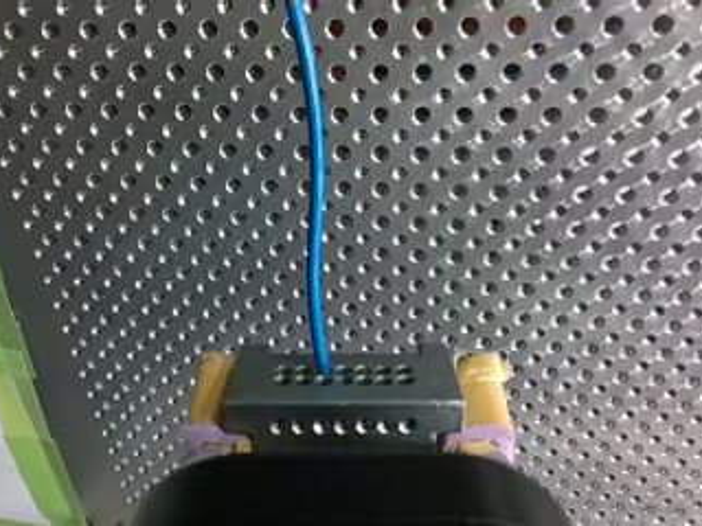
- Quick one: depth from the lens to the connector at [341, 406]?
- Depth: 11.0 centimeters.
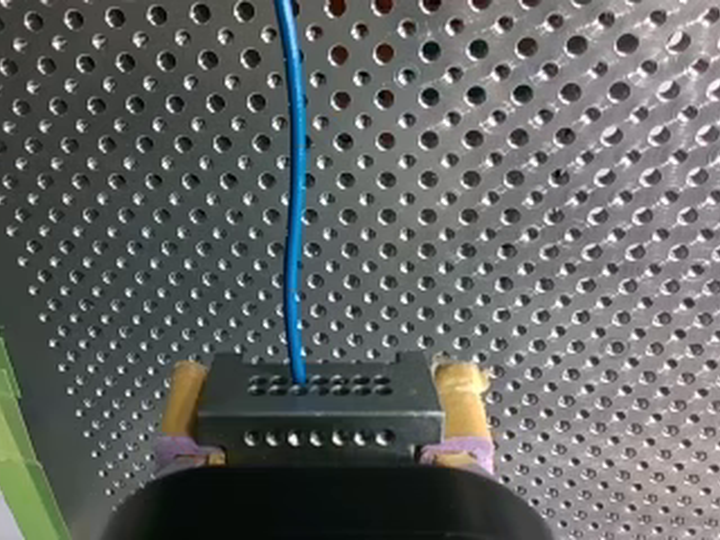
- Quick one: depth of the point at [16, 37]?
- Depth: 31.2 centimeters.
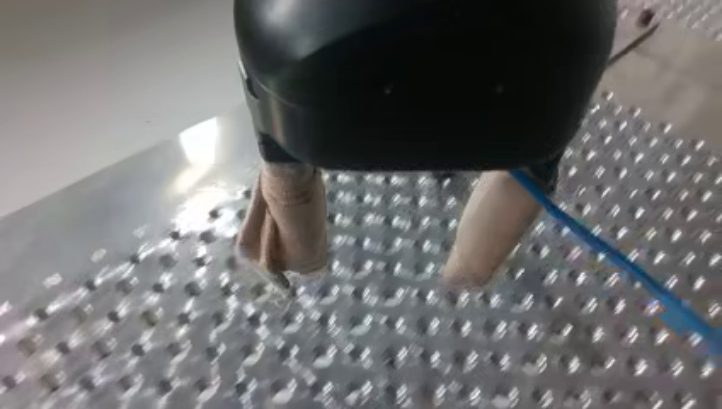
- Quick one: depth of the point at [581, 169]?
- Depth: 28.7 centimeters.
